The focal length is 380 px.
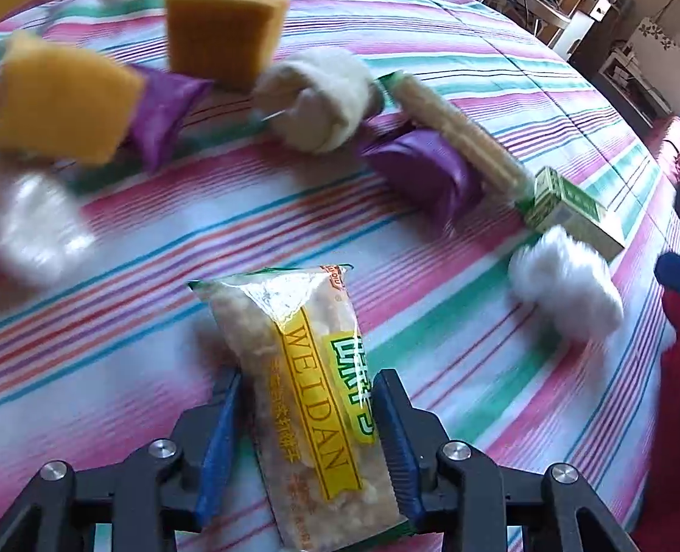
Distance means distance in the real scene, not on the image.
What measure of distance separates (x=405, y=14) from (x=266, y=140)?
30.1 cm

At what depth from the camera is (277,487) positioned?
4.07 inches

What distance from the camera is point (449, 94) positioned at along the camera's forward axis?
0.273 m

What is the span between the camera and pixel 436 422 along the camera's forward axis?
0.297 ft

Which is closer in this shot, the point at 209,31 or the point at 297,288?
the point at 297,288

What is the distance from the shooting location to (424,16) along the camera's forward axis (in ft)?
1.200

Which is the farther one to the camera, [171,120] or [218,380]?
[171,120]

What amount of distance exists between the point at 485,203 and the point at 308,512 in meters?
0.191

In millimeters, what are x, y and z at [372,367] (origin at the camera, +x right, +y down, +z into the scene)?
(13, 36, 144)

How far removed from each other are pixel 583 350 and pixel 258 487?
186 millimetres

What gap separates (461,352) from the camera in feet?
0.522

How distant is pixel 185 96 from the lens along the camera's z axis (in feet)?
0.492

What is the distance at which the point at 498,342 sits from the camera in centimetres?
16.8

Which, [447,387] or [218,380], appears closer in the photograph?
[218,380]

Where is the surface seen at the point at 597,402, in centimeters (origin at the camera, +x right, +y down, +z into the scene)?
(14.8, 7.0, 16.7)

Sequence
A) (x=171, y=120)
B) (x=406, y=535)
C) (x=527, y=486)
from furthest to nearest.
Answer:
(x=171, y=120) → (x=406, y=535) → (x=527, y=486)

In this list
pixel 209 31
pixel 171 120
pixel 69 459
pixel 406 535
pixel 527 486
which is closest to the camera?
pixel 527 486

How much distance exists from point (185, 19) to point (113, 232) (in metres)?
0.132

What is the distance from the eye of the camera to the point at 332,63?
17.6 centimetres

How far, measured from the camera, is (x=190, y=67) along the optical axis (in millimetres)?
189

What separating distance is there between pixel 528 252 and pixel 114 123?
0.634 ft

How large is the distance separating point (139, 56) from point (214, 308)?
0.680 ft

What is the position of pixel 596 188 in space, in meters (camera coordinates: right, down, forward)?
(0.244, -0.082, 0.285)
